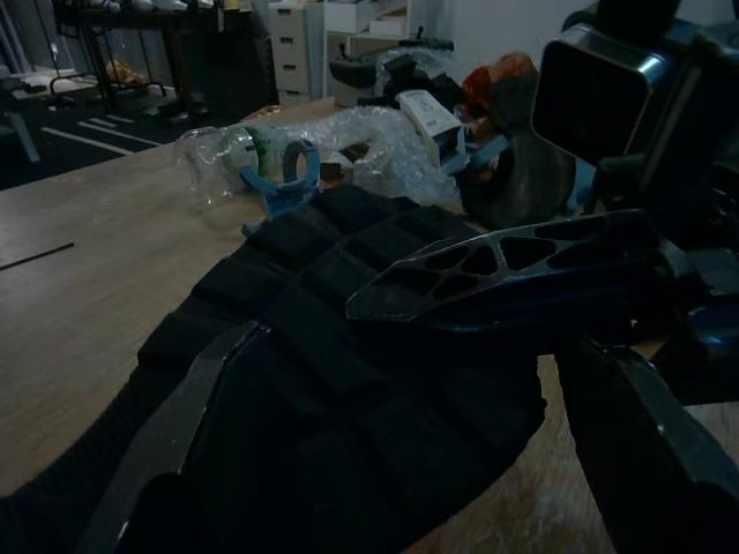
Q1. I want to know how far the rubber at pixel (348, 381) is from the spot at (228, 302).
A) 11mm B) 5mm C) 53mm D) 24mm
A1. C) 53mm

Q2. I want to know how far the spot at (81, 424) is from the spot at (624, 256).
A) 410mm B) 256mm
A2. B) 256mm

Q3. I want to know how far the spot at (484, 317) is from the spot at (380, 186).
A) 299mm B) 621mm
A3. A) 299mm

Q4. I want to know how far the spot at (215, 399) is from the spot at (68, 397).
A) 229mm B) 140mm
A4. A) 229mm

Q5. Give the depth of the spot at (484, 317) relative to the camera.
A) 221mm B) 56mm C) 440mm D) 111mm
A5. D) 111mm

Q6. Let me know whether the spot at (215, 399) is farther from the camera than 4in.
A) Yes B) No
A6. B) No

